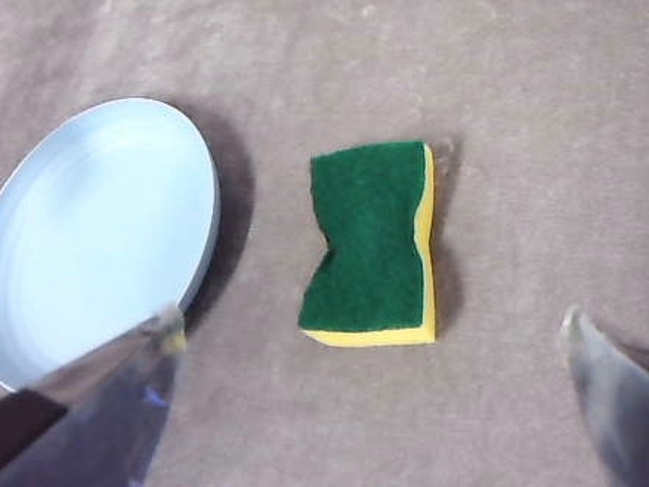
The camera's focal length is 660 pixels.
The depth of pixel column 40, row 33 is 23.3 inches.
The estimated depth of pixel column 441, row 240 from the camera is 13.9 inches.
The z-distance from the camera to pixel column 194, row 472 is 14.9 inches.
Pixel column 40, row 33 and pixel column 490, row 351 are 19.0 inches apart.
